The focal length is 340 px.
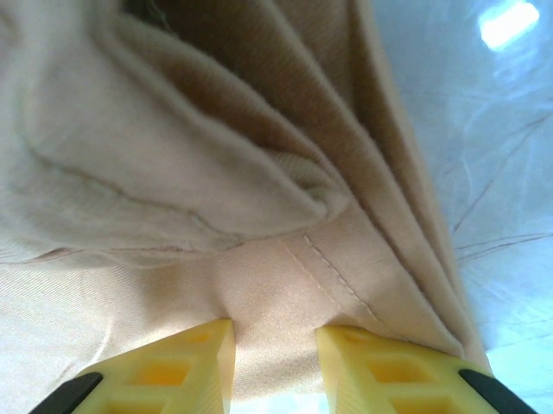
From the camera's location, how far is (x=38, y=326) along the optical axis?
0.301 ft

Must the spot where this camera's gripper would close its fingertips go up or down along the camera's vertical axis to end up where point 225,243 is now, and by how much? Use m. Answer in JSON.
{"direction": "up", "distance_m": 0.028}

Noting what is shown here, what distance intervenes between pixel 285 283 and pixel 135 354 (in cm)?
3.5

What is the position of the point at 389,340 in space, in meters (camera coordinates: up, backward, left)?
(-0.029, -0.075, -0.026)

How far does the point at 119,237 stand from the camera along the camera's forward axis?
0.062 m

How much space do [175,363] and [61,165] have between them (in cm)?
4.5

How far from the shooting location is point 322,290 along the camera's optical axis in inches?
2.81

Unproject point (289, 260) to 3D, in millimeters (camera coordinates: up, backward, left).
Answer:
(-11, -69, -3)

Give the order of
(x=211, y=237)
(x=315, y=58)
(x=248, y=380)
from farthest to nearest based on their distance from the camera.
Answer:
(x=248, y=380) > (x=211, y=237) > (x=315, y=58)

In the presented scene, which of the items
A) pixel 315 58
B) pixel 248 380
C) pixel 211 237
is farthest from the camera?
pixel 248 380

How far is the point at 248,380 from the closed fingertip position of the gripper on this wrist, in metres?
0.022

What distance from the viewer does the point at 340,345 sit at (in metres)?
0.073

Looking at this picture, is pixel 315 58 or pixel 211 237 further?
pixel 211 237

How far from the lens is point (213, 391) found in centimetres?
6.6

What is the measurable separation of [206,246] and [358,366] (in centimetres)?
3.7

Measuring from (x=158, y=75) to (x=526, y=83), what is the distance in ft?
0.151

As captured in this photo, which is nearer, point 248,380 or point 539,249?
point 539,249

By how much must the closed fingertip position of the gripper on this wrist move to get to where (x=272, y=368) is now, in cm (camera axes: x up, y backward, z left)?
(-1.1, -0.4, 0.1)

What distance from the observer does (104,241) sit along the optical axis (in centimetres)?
6.2

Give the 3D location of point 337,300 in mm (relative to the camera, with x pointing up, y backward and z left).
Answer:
(-20, -72, -14)

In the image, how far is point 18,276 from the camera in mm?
81

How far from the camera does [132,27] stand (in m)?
0.040

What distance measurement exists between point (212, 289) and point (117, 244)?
0.023 metres

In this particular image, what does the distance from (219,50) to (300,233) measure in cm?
3.3

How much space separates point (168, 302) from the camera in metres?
0.079

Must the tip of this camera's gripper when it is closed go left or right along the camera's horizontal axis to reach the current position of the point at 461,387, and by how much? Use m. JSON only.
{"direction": "right", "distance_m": 0.031}
